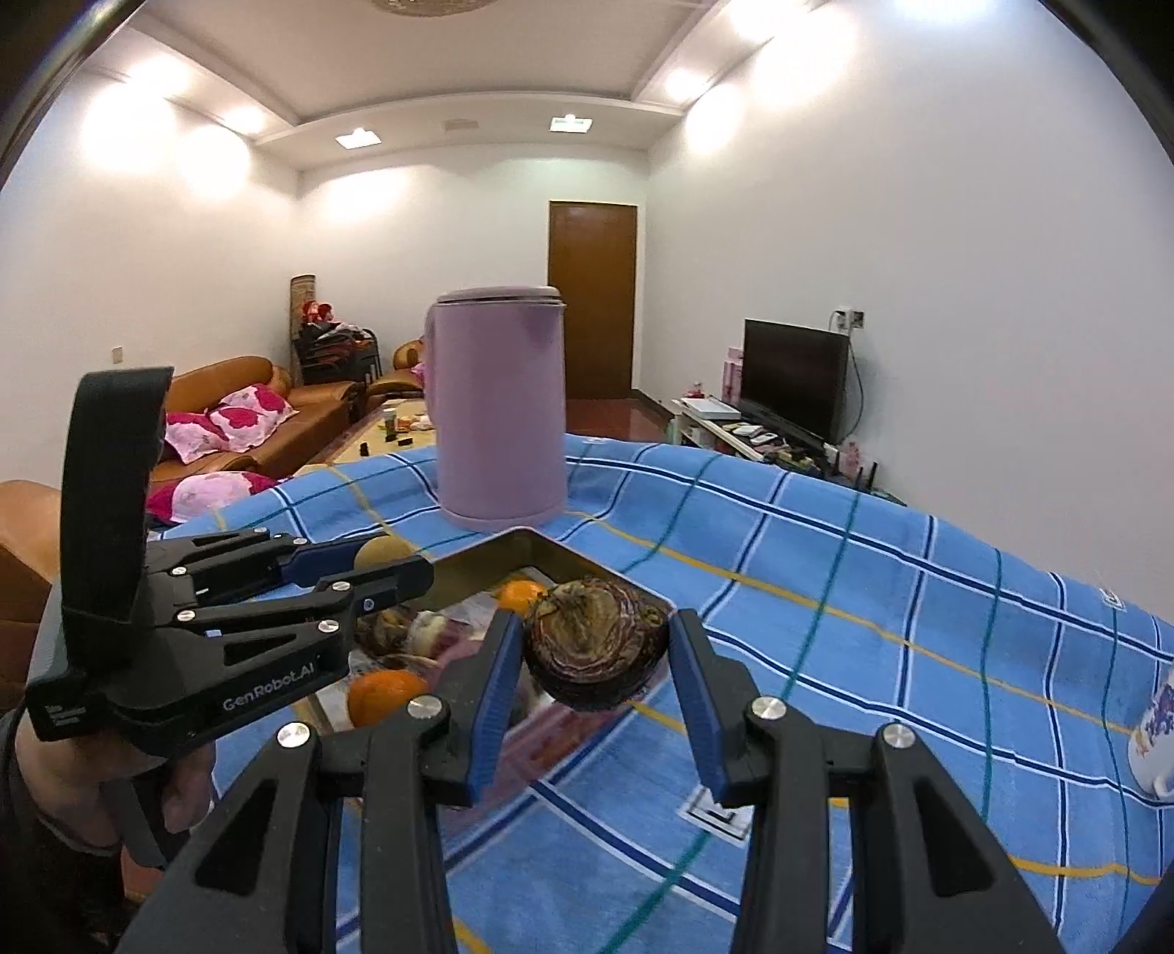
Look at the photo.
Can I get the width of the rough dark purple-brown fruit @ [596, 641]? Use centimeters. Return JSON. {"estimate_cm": 3.7}
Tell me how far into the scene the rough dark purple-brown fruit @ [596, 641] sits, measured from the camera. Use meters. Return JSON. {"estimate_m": 0.114}
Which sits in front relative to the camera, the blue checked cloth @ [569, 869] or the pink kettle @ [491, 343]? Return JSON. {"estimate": "blue checked cloth"}
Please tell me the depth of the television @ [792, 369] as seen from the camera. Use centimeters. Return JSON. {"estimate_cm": 178.4}
